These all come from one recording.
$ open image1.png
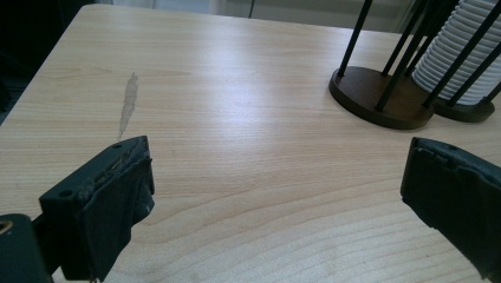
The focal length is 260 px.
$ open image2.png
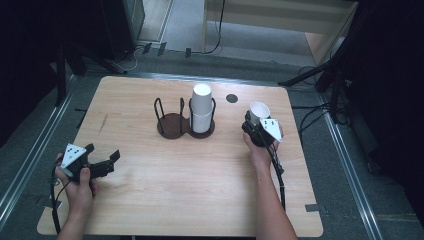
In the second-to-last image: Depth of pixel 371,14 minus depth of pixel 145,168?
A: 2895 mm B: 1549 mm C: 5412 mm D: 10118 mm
B
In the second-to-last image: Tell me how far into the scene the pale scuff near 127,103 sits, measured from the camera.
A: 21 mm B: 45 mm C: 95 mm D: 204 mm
D
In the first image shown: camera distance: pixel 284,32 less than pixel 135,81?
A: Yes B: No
B
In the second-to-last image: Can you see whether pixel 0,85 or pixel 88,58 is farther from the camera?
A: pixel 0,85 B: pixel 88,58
A
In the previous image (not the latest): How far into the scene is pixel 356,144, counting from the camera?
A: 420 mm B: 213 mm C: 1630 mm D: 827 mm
B
